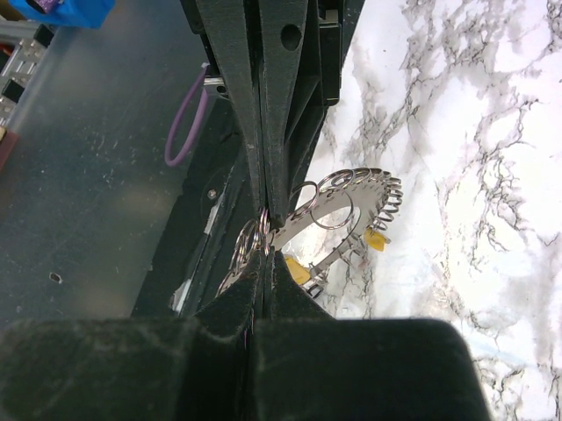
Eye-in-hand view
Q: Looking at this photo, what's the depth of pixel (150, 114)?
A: Depth: 50.1 cm.
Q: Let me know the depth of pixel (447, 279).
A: About 33.6 cm.
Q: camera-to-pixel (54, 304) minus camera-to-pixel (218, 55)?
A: It's 30.4 cm farther away.
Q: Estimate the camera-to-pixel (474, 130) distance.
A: Pixel (474, 130) sits about 37.3 cm away.
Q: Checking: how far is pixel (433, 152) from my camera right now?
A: Close to 37.8 cm.
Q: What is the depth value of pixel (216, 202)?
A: Looks like 42.7 cm.
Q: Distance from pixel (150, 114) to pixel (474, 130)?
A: About 42.6 cm apart.
